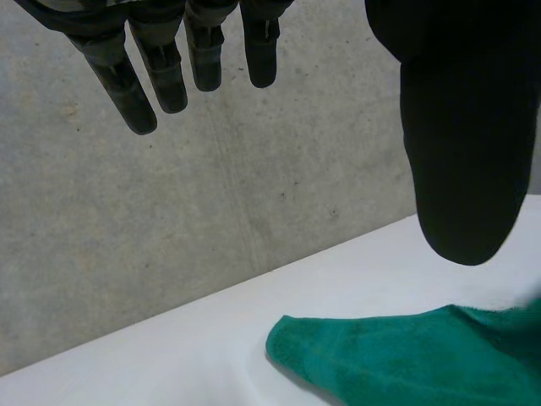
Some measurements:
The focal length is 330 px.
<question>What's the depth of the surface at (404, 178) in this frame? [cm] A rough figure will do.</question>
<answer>84</answer>
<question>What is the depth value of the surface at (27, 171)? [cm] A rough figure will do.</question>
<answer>56</answer>
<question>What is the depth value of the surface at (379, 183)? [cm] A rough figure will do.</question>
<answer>82</answer>
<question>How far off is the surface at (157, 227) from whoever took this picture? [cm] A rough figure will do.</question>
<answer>64</answer>
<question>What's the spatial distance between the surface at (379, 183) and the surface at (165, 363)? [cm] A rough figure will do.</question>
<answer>61</answer>
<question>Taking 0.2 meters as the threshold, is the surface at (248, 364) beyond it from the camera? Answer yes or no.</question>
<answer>Yes</answer>
